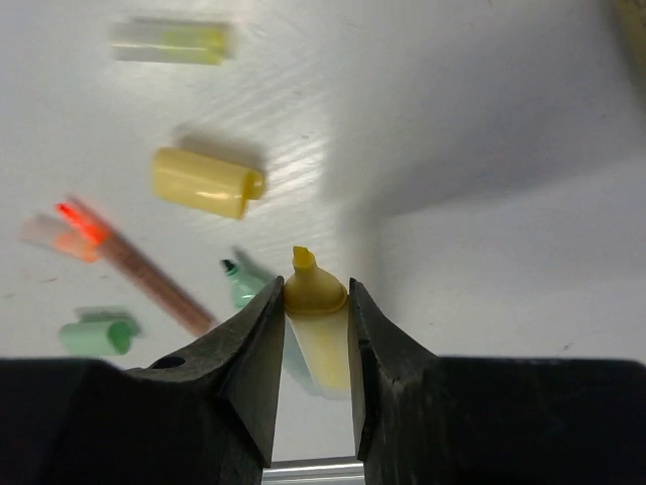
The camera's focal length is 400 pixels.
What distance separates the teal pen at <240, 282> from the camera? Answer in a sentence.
The picture puts the teal pen at <240, 282> at a depth of 19.8 cm.
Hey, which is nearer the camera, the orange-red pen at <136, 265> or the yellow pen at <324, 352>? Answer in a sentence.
Of the orange-red pen at <136, 265> and the yellow pen at <324, 352>, the shallower in depth is the yellow pen.
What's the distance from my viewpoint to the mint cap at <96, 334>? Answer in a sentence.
The depth at the mint cap at <96, 334> is 23.7 cm.
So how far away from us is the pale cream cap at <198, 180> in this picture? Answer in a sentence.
The range from the camera to the pale cream cap at <198, 180> is 15.8 cm.
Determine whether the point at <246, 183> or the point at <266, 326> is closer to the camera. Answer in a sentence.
Depth-wise, of the point at <246, 183> and the point at <266, 326>, the nearer is the point at <266, 326>.
